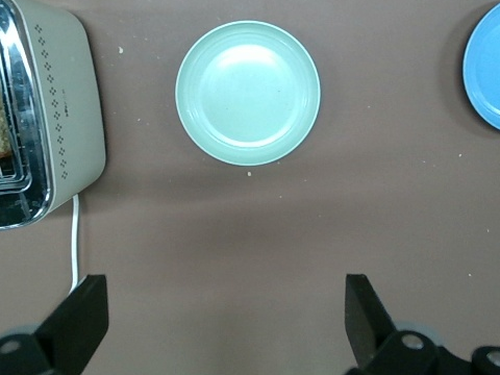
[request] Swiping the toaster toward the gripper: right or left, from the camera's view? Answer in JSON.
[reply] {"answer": "right"}
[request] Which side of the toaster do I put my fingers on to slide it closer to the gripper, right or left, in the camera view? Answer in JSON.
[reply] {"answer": "left"}
